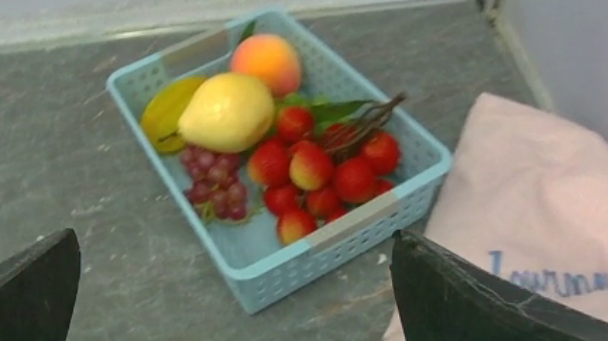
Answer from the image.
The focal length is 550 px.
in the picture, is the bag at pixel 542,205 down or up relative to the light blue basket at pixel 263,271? Up.
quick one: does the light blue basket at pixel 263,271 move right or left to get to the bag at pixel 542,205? Right.
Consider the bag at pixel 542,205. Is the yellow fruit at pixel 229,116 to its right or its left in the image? Left.
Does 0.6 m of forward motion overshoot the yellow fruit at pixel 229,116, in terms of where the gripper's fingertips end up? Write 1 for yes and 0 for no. 1
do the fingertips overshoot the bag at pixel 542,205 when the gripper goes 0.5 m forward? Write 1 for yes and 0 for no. 1
